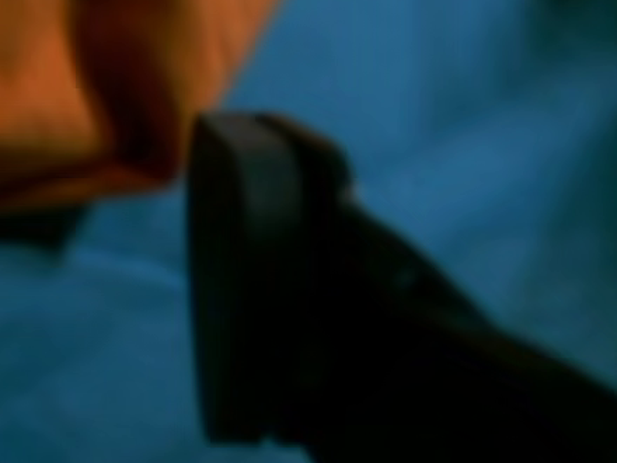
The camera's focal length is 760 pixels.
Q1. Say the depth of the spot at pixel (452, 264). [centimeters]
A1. 25 cm.

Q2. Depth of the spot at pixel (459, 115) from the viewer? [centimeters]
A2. 26 cm.

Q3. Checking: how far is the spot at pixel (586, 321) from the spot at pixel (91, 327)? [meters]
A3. 0.20 m.

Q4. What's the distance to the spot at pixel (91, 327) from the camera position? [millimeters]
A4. 160 mm.

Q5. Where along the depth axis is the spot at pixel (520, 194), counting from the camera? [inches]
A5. 11 in.

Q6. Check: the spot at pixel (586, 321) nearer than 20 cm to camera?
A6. No.

